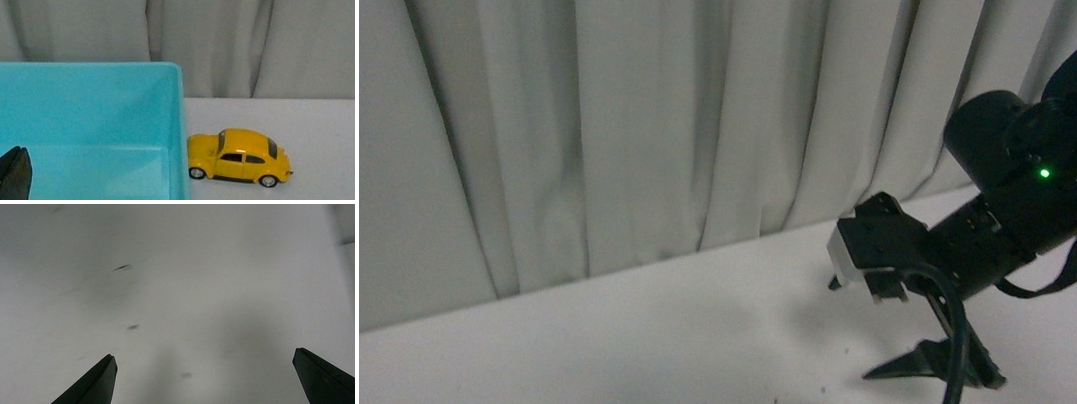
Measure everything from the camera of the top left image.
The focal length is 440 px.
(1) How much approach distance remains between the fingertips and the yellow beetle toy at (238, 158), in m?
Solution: Still 0.235 m.
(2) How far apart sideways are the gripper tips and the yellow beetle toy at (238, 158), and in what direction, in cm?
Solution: Looks like 6.5 cm right.
